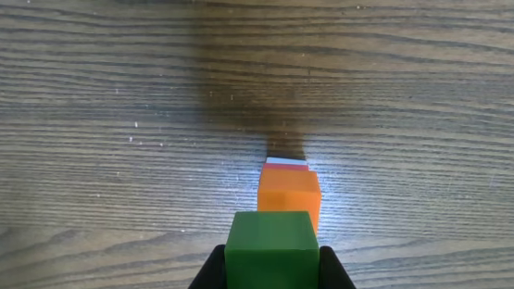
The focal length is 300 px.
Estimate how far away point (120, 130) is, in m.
0.20
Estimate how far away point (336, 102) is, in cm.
18.6
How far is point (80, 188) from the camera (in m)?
0.21
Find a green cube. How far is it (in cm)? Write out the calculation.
Location: (270, 248)
Opposite edges: (226, 269), (318, 268)
Apparent size = sqrt((318 - 226)^2 + (269 - 268)^2) = 92 px
Physical size: about 2.6 cm
Distance from the camera = focal length * physical size / apparent size = 300 * 2.6 / 92 = 8.5 cm
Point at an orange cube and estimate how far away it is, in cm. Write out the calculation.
Location: (289, 193)
Opposite edges: (257, 195), (320, 203)
Apparent size = sqrt((320 - 257)^2 + (203 - 195)^2) = 64 px
Physical size: about 2.8 cm
Distance from the camera = focal length * physical size / apparent size = 300 * 2.8 / 64 = 13.1 cm
